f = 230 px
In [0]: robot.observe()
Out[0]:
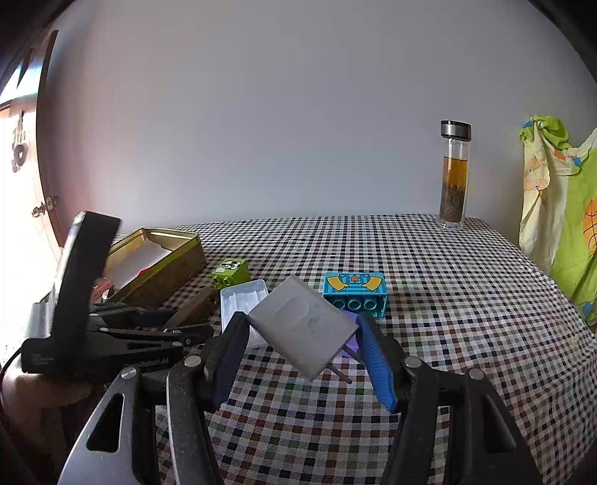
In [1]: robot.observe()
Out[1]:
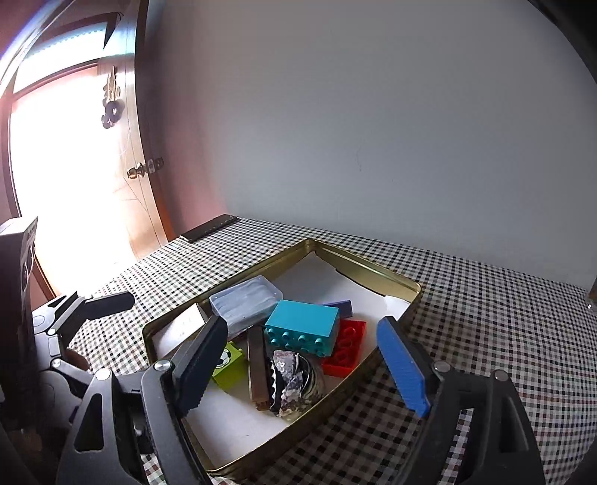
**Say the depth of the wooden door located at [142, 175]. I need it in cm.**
73.8cm

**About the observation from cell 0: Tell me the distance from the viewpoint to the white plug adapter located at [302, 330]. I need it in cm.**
10.4cm

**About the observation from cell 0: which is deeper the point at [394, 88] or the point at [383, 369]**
the point at [394, 88]

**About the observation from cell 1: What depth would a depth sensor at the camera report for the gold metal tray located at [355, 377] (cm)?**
16.8cm

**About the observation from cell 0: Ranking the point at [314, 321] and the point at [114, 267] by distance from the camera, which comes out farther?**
the point at [114, 267]

